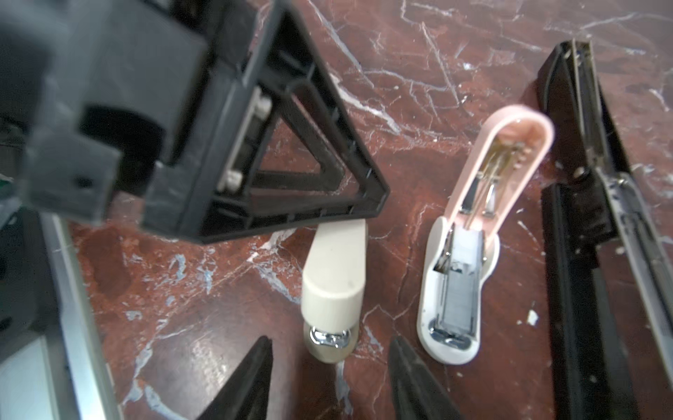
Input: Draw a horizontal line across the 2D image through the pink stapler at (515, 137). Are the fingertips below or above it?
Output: below
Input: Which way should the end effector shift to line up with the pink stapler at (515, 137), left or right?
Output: right
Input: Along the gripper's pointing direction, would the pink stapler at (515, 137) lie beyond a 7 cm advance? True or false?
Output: false
